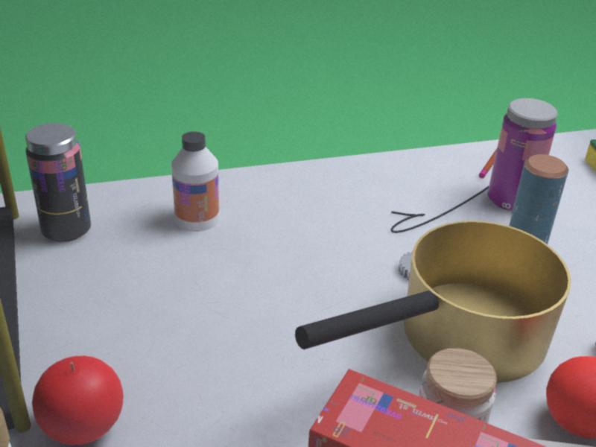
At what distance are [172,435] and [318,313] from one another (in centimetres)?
23.4

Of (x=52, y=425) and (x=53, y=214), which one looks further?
(x=53, y=214)

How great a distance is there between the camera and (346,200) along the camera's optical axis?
109.4 centimetres

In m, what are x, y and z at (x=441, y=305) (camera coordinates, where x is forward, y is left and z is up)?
(0.781, -0.147, -0.084)

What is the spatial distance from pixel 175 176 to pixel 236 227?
0.110m

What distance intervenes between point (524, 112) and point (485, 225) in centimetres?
21.0

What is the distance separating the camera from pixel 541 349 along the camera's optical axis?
0.809m

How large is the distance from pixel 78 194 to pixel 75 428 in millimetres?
357

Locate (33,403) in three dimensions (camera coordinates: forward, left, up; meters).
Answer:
(0.700, 0.243, -0.165)

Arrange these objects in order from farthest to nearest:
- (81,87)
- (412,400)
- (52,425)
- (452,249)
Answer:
(81,87), (452,249), (52,425), (412,400)

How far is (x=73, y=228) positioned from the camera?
974mm

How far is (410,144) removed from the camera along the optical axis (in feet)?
8.322

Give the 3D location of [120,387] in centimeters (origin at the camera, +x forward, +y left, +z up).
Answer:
(72.4, 16.9, -15.6)

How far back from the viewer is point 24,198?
1.065 metres

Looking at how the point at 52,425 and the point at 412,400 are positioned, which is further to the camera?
the point at 52,425

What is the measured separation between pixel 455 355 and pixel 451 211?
41.5 cm

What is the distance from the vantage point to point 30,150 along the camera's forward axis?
0.914 meters

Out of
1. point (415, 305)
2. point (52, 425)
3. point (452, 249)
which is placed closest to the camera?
point (52, 425)

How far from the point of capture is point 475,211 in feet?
3.554

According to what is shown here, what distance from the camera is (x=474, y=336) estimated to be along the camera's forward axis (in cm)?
77.8

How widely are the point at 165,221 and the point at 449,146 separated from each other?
1.596 feet

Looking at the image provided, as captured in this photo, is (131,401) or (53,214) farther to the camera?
(53,214)

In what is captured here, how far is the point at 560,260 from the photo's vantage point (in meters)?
0.839
